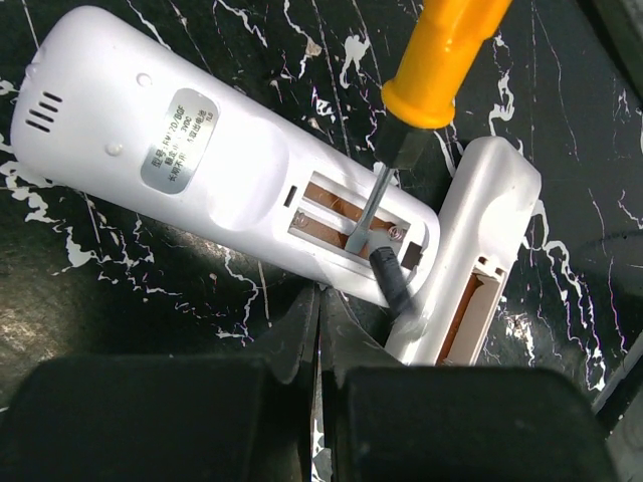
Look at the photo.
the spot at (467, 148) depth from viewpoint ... 0.176 m.
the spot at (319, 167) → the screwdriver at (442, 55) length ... 0.052 m.
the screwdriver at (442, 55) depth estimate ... 0.085 m.
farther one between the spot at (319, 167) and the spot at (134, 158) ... The spot at (319, 167).
